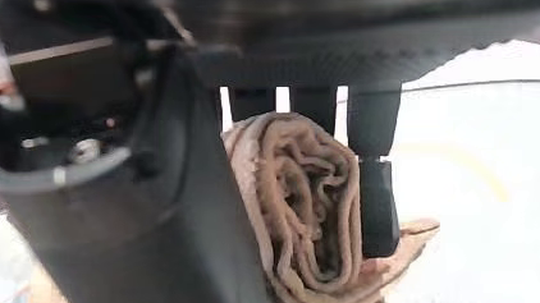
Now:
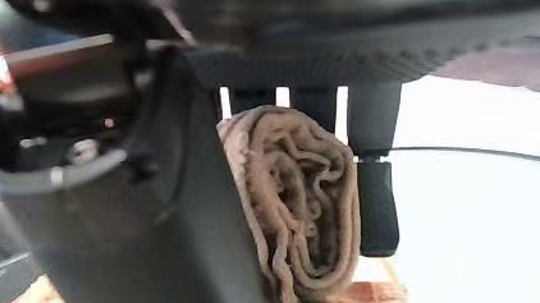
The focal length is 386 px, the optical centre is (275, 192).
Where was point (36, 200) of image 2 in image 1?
on the gripper
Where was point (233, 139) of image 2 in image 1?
moved
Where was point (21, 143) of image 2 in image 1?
on the gripper
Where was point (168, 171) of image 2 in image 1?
on the gripper
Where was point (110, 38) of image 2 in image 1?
on the gripper
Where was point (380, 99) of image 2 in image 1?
on the gripper
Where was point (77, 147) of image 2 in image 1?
on the gripper
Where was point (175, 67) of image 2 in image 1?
on the gripper
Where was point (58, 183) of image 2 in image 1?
on the gripper
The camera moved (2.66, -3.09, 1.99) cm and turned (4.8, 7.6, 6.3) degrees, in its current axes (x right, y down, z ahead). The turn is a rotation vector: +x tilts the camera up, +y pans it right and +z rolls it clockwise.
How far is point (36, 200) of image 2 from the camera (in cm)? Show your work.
In image 1: it moves with the camera, so can't triangulate
Depth ~ 5.0 cm
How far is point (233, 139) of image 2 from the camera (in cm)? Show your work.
In image 1: it moved, so can't triangulate
Depth ~ 8.4 cm
